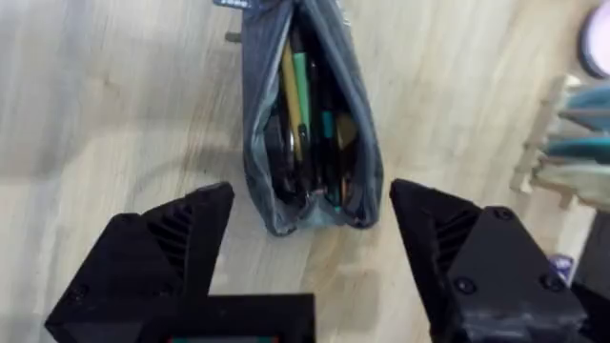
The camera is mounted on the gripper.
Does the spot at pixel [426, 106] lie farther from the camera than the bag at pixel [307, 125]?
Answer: yes
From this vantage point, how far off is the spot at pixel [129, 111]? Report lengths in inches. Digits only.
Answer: 11.9
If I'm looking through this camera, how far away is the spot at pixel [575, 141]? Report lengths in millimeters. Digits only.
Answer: 304
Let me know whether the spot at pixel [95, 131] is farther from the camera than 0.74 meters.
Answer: no
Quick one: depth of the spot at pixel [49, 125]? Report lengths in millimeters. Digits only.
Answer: 294
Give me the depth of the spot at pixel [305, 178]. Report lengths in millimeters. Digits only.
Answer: 301
